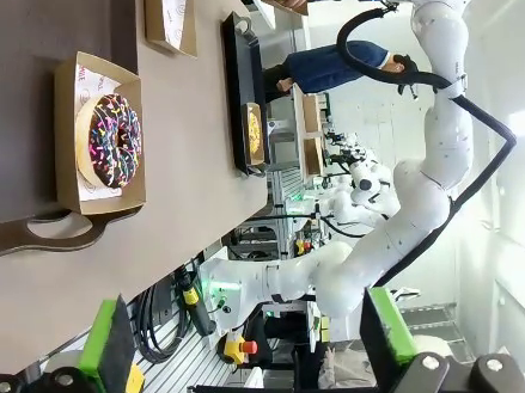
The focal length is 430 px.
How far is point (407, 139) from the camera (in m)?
5.02
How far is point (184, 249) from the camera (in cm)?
65.6
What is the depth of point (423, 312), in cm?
504.3
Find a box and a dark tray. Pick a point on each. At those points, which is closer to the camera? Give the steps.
Box: at (134, 192), depth ≈ 45.9 cm
Dark tray: at (239, 41), depth ≈ 103.6 cm
Comparison: 45.9 < 103.6
Closer to the camera: box
